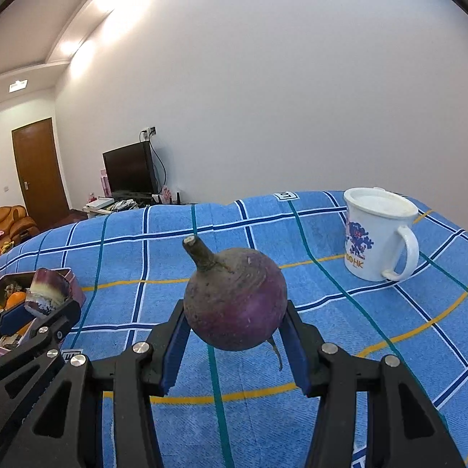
Suppose the robot wants the white printed mug to leave its view as fast as possible. Should it rotate the camera left or right? Answer: Left.
If the round purple turnip should be pushed away from the white printed mug, do the fingers go on its left or right side in the camera image? Answer: Right.
Suppose a laser rangefinder on the camera measures both. Which reflection returns sooner, the round purple turnip or the white printed mug? Answer: The round purple turnip.
Someone ordered these by distance from the lens, farthest first: the round purple turnip, then the white printed mug. Is that wrong or correct? Answer: Wrong.
